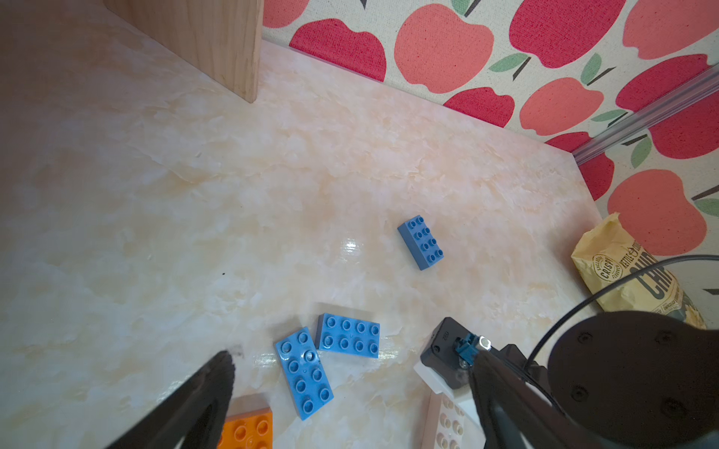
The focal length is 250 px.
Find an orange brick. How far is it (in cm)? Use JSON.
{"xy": [248, 427], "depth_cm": 19.8}
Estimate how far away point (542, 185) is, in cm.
55.4
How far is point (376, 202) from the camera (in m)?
0.358
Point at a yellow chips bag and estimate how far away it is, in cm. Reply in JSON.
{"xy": [607, 256], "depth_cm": 43.1}
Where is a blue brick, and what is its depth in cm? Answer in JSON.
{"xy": [311, 388], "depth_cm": 22.4}
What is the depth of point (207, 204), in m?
0.270
